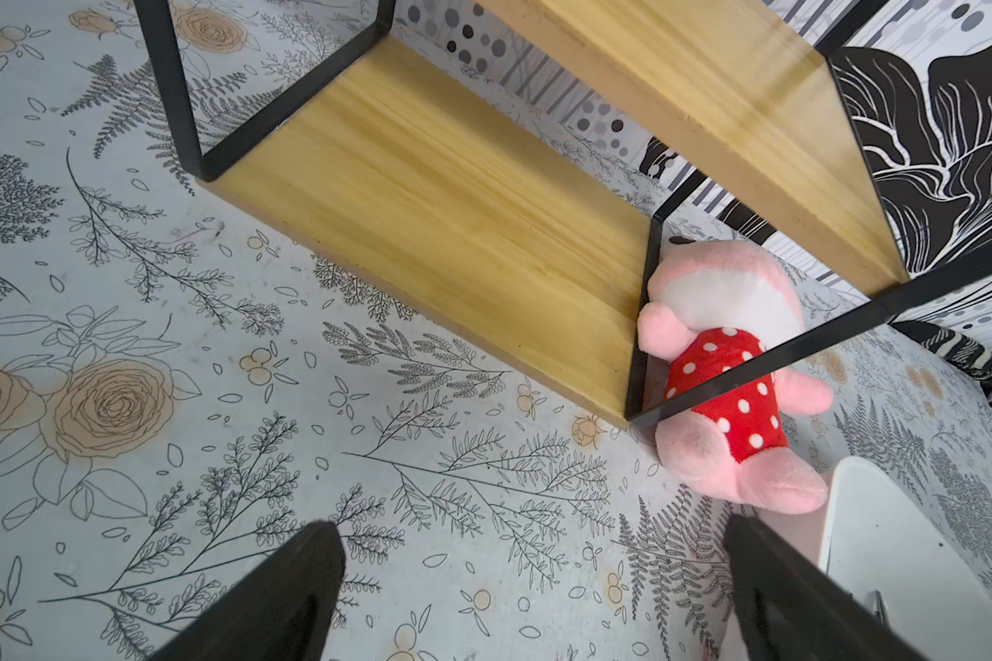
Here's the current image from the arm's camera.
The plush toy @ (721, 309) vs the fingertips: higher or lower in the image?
The plush toy @ (721, 309) is higher in the image.

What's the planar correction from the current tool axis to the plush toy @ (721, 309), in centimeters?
You'd move 13.3 centimeters right and 4.5 centimeters down.

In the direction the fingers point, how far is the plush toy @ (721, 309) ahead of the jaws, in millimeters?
The plush toy @ (721, 309): 187 millimeters.

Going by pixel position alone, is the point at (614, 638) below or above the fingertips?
In the image, the point at (614, 638) is below the fingertips.

